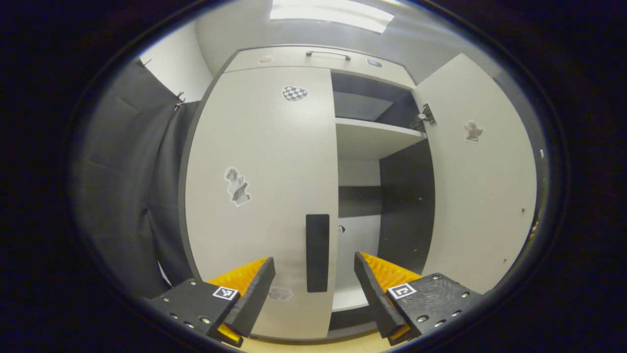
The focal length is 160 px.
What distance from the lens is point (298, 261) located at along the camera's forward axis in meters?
0.214

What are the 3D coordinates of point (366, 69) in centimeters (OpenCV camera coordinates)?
(13.6, -31.3, 29.0)

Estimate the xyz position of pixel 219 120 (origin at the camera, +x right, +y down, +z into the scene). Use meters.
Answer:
(-0.169, -0.118, 0.231)

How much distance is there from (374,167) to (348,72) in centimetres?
38.9

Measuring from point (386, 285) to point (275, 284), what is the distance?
207mm

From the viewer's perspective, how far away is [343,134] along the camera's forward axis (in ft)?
1.078

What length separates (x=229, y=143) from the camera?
0.228 meters

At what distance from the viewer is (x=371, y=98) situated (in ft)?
1.279

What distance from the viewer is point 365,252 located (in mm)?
521

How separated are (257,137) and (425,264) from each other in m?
0.509

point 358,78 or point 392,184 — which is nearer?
point 358,78

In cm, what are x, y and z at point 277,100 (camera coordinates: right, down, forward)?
(-6.5, -16.1, 25.0)

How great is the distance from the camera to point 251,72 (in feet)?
0.838

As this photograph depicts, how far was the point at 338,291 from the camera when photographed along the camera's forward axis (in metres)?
0.486

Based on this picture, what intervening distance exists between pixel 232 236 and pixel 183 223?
0.105 metres

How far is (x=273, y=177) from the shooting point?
229mm

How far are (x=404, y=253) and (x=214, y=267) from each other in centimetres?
49.9

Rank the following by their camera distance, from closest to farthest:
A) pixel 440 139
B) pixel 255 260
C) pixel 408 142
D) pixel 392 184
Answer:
pixel 255 260
pixel 440 139
pixel 408 142
pixel 392 184

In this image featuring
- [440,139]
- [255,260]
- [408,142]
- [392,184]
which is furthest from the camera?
[392,184]

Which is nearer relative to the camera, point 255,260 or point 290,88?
point 255,260

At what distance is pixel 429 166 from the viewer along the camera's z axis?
30.7 cm

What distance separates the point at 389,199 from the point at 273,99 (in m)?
0.482
